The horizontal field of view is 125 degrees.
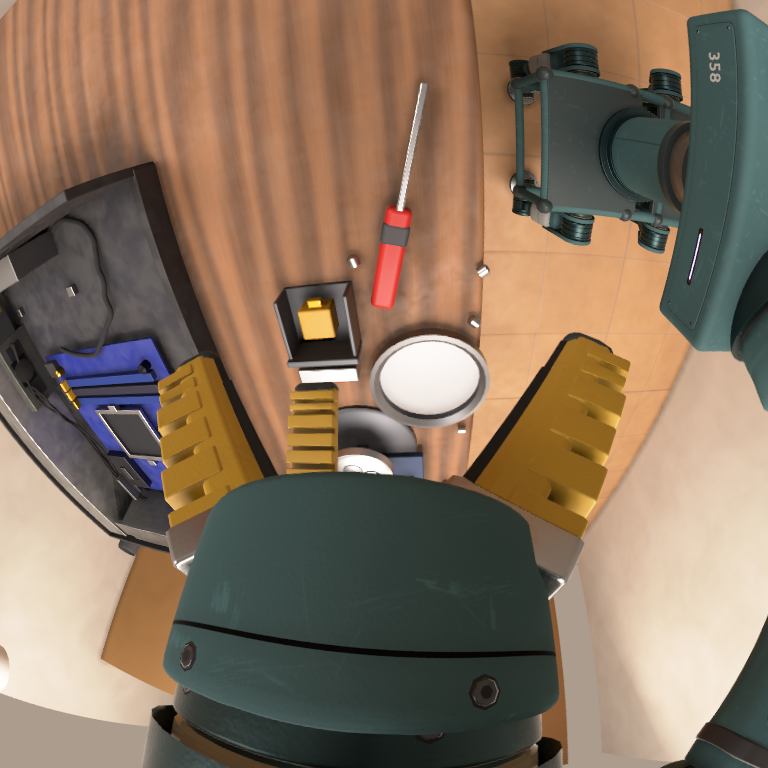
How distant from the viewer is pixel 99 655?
3.848ft

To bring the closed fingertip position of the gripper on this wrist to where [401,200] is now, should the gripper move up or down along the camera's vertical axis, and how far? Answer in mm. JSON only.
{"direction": "up", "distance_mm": 209}

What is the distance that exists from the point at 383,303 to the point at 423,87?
277 mm

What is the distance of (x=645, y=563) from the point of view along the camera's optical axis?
1505mm

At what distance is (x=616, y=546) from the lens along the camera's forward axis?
188.6cm

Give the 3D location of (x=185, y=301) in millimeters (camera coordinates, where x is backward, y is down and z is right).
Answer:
(-455, -122, -293)

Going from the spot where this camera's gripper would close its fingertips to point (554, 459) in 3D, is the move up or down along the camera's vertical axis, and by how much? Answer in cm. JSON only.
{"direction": "down", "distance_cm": 1.8}

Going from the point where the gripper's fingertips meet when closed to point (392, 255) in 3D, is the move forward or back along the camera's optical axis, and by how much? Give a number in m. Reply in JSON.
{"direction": "forward", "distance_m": 0.295}

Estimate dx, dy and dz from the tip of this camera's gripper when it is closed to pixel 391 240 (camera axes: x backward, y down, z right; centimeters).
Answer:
(-28.2, -17.0, 0.8)

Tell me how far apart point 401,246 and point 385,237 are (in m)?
0.02

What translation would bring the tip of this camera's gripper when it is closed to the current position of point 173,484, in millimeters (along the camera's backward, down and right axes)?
(51, 25, -48)

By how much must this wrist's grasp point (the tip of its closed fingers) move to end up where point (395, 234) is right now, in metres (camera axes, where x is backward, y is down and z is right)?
(-0.277, -0.176, 0.013)

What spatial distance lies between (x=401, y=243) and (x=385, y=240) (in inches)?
0.77

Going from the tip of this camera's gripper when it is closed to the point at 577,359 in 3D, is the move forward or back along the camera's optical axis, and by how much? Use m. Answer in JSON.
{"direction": "back", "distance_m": 0.030}

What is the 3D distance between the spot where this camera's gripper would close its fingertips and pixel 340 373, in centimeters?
39.8

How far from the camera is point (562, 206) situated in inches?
21.99

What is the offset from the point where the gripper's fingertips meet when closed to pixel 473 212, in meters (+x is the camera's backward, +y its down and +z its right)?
(-0.275, -0.210, 0.110)

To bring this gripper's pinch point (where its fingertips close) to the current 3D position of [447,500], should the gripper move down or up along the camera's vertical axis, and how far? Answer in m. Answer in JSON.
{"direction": "down", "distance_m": 0.018}

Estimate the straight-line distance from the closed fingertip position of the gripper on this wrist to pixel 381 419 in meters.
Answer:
0.50

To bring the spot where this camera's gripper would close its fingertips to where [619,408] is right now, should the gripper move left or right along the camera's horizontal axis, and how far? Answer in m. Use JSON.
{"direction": "right", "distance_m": 0.056}
